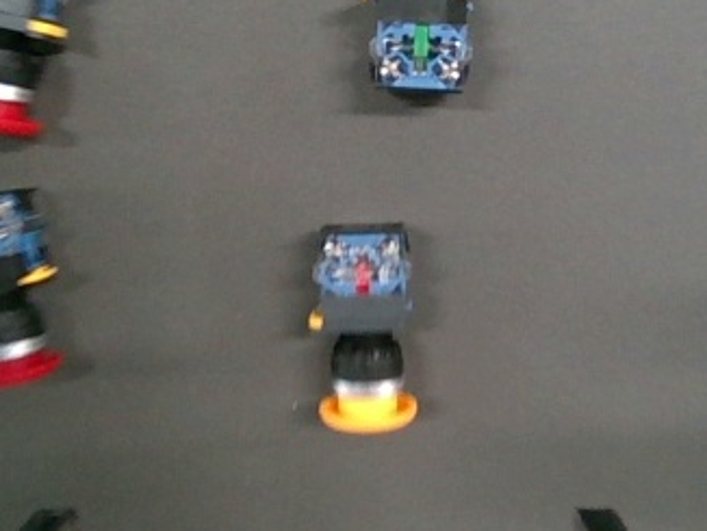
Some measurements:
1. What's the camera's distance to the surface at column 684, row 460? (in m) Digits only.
0.359
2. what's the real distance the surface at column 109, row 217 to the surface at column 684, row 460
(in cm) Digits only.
26.4
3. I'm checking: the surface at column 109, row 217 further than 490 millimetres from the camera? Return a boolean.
False
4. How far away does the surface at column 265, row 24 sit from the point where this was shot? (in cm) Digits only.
32.8
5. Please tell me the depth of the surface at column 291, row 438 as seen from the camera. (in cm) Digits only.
36.3
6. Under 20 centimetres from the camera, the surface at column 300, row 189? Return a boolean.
False
